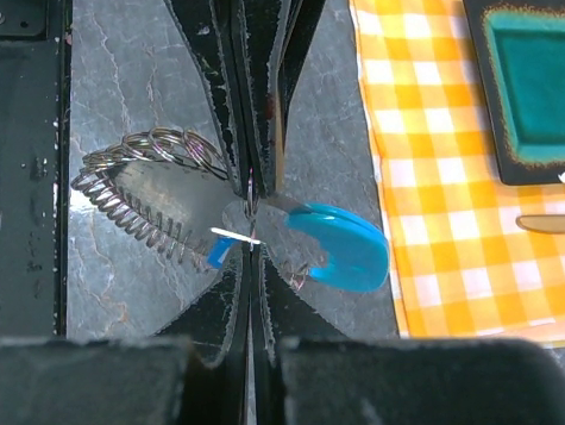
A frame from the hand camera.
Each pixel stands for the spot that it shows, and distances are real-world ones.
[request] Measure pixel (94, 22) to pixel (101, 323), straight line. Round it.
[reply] 10 inches
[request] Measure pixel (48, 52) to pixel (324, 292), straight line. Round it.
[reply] 12 inches
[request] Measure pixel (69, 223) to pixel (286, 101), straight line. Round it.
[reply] 10 inches
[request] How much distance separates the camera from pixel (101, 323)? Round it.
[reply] 13 inches
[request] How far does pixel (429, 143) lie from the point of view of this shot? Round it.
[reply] 17 inches
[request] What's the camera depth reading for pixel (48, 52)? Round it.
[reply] 14 inches
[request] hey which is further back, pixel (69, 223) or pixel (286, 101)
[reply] Pixel (69, 223)
